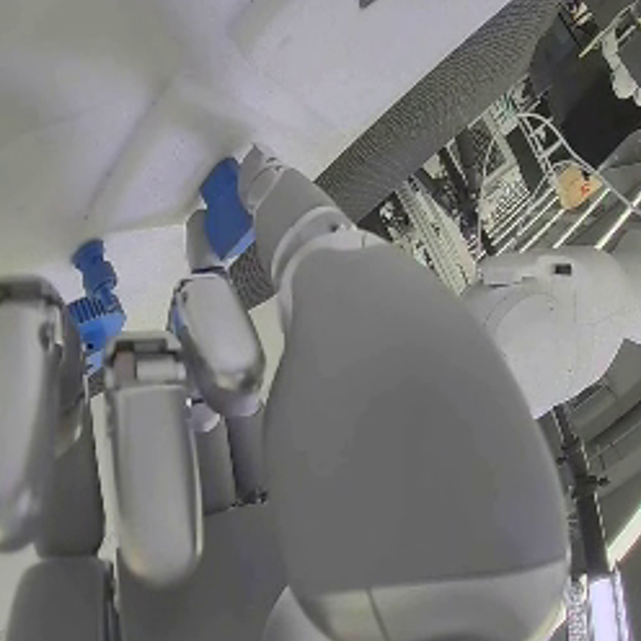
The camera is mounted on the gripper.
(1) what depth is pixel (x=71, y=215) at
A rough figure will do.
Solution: 94 mm
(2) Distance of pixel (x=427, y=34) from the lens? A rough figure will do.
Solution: 144 mm
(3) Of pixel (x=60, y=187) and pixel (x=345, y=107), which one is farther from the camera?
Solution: Pixel (x=345, y=107)
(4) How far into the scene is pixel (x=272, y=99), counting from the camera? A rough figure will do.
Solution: 118 mm
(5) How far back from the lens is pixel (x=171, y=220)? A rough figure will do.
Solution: 144 mm
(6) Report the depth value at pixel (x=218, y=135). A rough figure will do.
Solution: 115 mm
